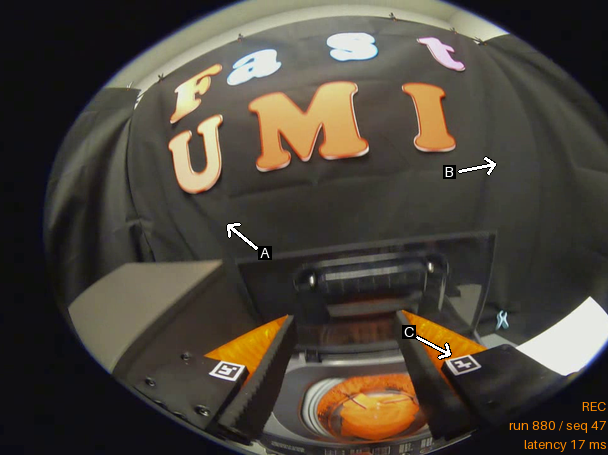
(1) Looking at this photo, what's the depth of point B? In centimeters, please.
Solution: Estimated at 48.1 cm.
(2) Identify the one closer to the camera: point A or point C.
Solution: Point C is the nearer one.
